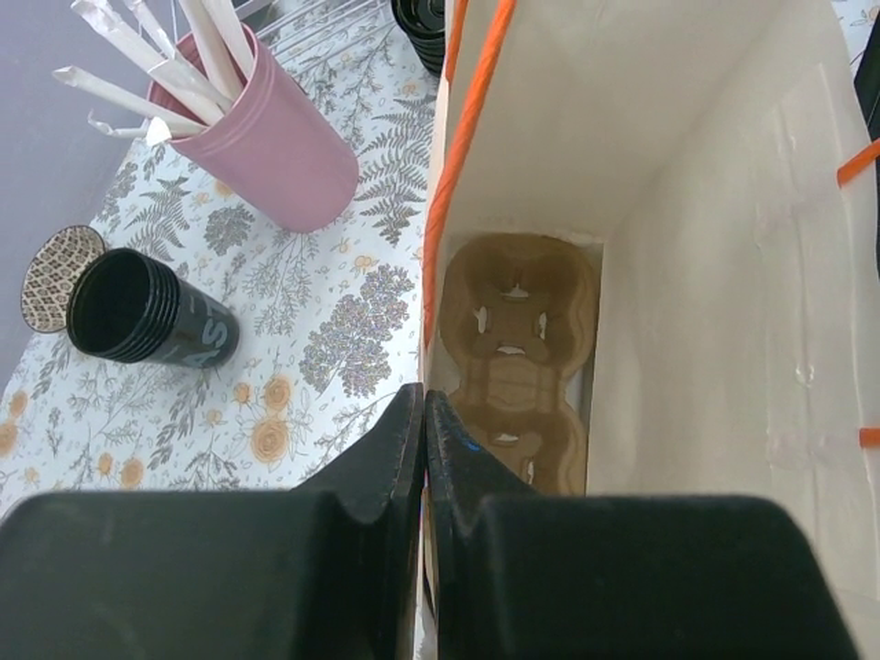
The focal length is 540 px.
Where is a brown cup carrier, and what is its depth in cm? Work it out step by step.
Location: (527, 285)
Endpoints: (452, 358), (580, 367)
Span in the image = sqrt((580 - 452)^2 + (367 - 358)^2) = 128 px
Actual span: about 8.2 cm
Depth = focal length * actual span / span in the image = 540 * 8.2 / 128 = 34.6 cm
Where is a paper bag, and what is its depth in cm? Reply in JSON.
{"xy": [670, 136], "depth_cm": 25.7}
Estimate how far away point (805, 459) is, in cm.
17.8
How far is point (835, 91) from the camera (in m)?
0.182
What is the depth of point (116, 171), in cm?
65.8
